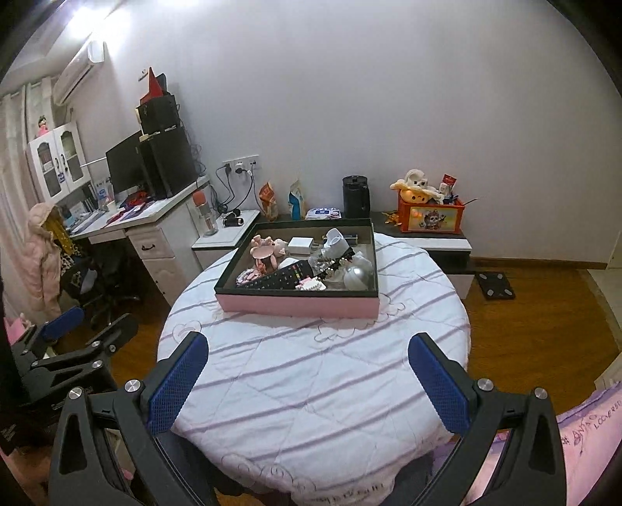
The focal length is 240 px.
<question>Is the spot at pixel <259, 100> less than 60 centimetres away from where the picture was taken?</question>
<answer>Nope</answer>
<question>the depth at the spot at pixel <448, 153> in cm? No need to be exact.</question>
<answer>About 102 centimetres</answer>
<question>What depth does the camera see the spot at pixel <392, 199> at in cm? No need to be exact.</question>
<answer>About 126 centimetres</answer>
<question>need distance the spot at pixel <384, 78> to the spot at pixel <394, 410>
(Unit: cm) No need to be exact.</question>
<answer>About 129 centimetres</answer>
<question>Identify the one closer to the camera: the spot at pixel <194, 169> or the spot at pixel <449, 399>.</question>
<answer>The spot at pixel <449, 399></answer>
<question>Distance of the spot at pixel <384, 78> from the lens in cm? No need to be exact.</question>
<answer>About 86 centimetres</answer>
